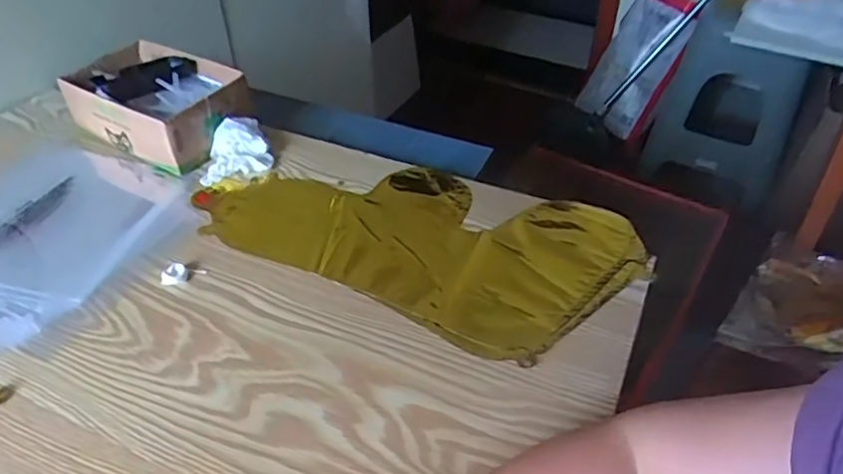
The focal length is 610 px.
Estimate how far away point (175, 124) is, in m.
0.680
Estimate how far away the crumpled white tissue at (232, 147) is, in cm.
67.1
